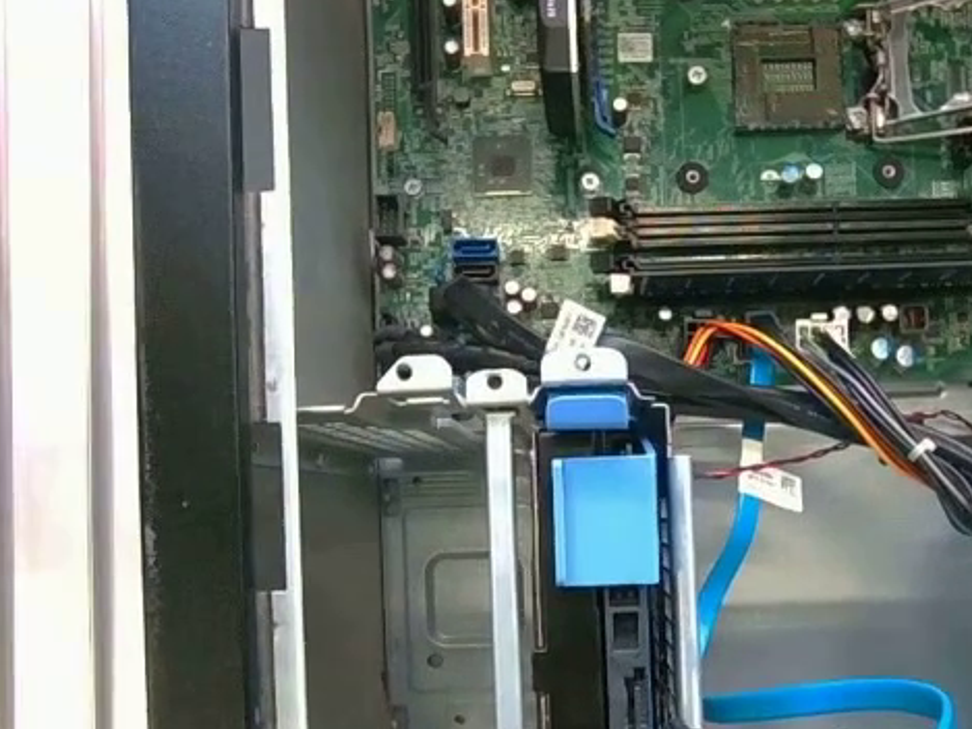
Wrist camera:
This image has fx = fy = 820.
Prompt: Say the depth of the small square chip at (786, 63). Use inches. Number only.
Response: 12.3

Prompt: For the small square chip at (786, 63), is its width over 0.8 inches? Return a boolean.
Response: True

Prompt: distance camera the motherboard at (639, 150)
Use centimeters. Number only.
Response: 31.1

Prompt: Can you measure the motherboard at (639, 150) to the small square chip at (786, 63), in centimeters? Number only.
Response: 6.6

